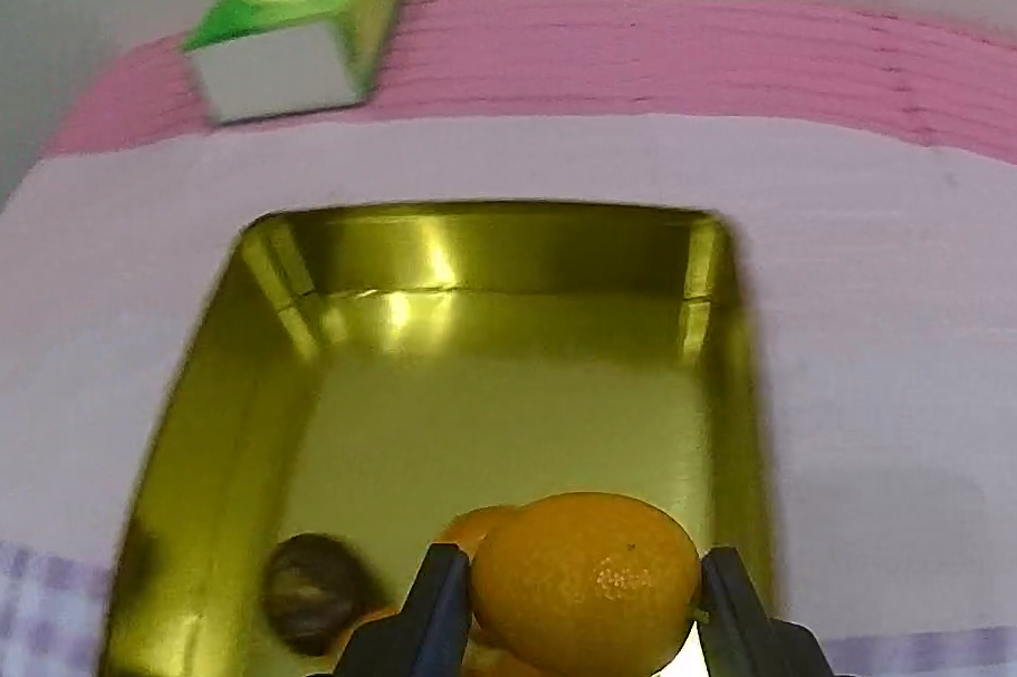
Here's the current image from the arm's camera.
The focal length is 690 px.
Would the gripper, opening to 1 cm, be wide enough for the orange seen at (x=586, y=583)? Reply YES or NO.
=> NO
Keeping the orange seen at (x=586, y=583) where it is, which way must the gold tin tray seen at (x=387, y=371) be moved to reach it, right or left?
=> right
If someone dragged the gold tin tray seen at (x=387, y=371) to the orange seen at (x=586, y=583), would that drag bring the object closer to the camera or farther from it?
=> closer
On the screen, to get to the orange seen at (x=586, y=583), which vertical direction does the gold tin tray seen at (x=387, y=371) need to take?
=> down
